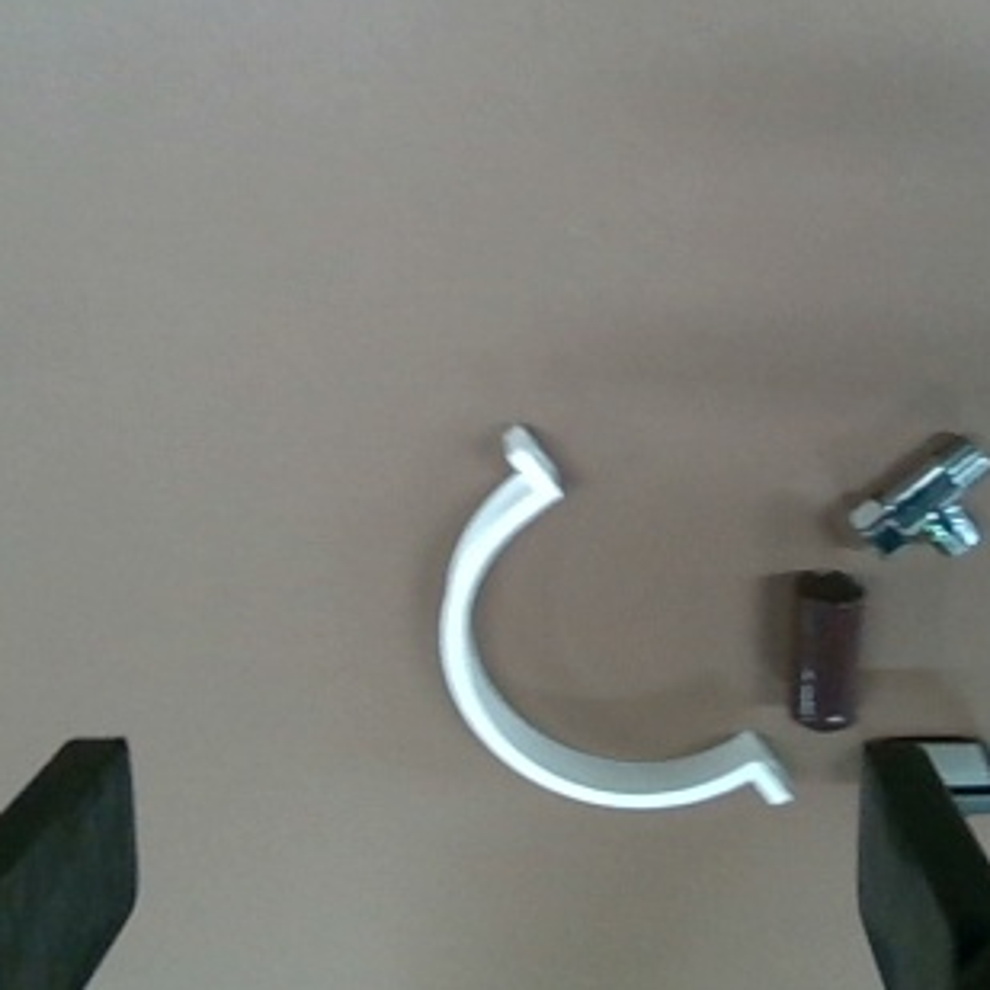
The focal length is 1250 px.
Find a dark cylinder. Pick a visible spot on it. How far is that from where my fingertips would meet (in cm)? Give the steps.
Where the fingertips would meet: at (496, 813), depth ≈ 16.4 cm
Dark cylinder: at (825, 594), depth ≈ 50.6 cm
Ahead = object depth − fingertip depth = 50.6 − 16.4 = 34.2 cm
Right of the fingertips ≈ 11.3 cm
Down from the fingertips ≈ 4.0 cm
Straight-line distance = √(ahead² + right² + down²) = √(34.2² + 11.3² + 4.0²) = 36.2 cm
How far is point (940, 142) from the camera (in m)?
0.48
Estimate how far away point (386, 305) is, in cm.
49.2
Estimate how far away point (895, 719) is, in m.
0.55
